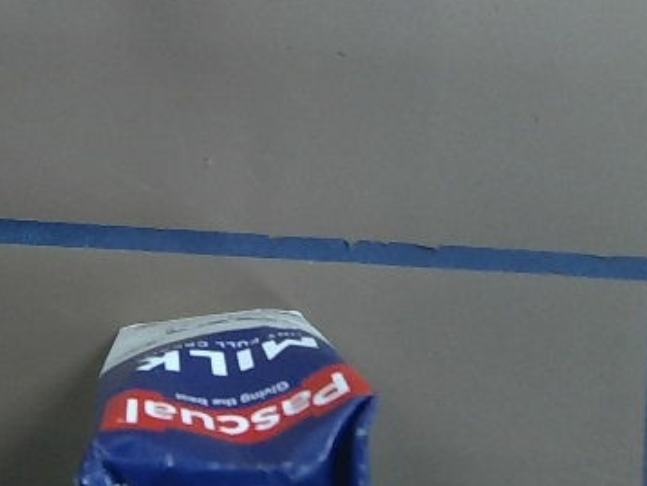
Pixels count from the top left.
> How far is the point at column 384, row 13 from me, looking through this camera in inches?
Around 13.6 inches.
> how far between the point at column 487, row 203 and the point at column 622, row 13
Give it in inches.
Straight line: 3.9 inches.
> Let me know whether the point at column 622, row 13 is farther from the camera than 9 inches. Return a boolean.
True
> How far from the camera would you say the point at column 568, row 476 is in inches?
It's 14.5 inches away.
> What's the range from the camera to the point at column 76, row 439 in inches?
It's roughly 13.2 inches from the lens.
